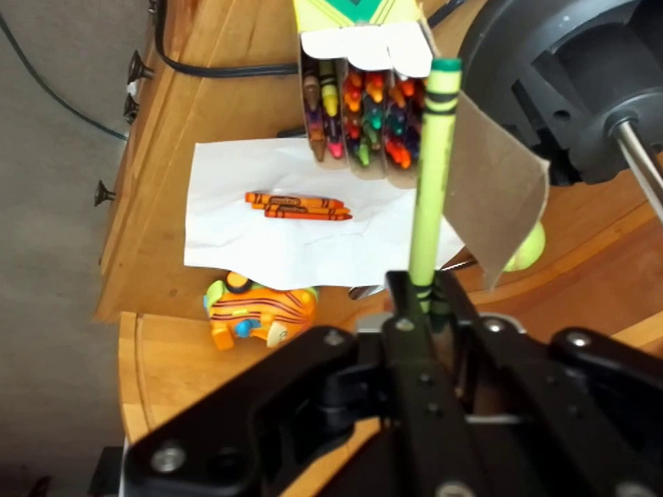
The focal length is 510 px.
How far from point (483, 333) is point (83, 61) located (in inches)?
50.13

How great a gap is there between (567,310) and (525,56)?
415mm

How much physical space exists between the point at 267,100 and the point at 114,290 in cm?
31.2

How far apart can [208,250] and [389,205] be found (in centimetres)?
18.4

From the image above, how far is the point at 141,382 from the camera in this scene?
559 millimetres

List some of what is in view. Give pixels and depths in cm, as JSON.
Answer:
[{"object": "lime-yellow crayon", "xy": [434, 173], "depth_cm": 15.3}, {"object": "white paper", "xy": [301, 255], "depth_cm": 51.0}]

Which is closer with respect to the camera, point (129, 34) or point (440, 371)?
point (440, 371)

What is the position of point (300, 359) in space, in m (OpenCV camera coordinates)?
(-0.007, 0.024, 0.111)

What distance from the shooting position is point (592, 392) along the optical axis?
0.375ft

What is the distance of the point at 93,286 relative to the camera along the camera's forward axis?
76.37 inches

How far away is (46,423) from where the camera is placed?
316.7 cm

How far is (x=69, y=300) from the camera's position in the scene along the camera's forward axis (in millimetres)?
1992

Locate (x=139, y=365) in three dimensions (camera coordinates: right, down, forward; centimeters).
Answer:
(-21.6, 13.2, 56.7)

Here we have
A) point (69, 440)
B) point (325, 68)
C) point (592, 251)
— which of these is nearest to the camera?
point (325, 68)

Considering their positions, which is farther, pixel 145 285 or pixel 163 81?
pixel 145 285

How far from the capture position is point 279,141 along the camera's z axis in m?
0.36

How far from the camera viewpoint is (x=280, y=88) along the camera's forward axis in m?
0.35

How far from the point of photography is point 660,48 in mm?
295
